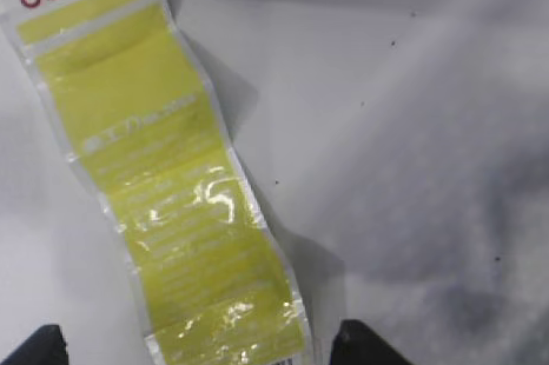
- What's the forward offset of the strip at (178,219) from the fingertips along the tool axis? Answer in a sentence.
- The gripper's remaining advance to be level with the strip at (178,219) is 36 mm.
